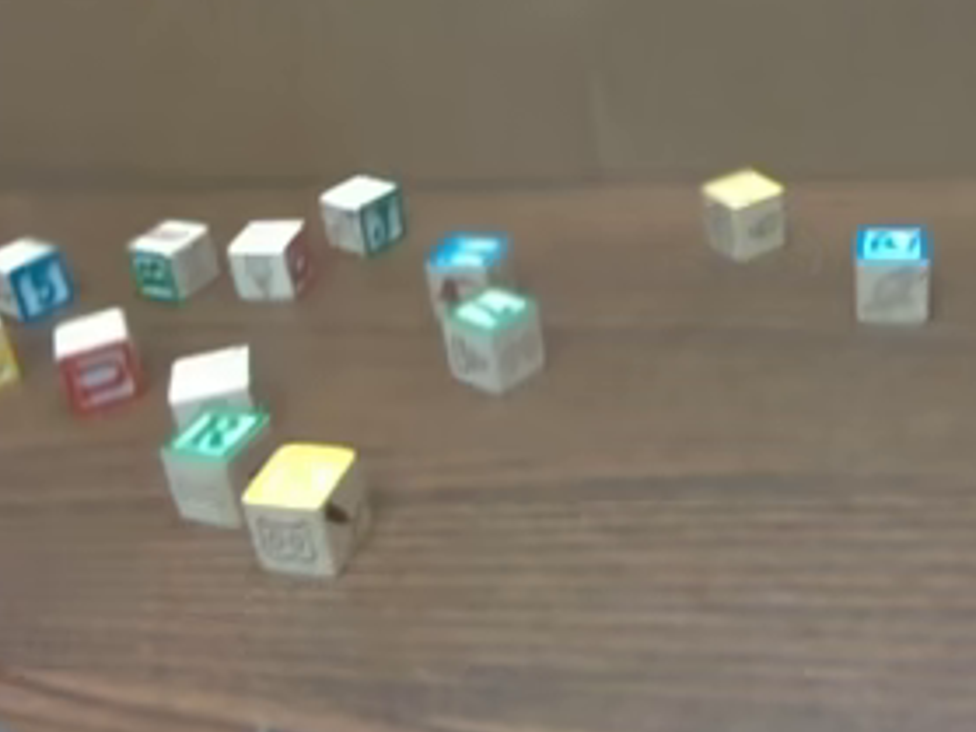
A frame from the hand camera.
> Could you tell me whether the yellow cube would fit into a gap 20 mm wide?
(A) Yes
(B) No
B
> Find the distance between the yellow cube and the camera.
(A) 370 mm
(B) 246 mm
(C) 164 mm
A
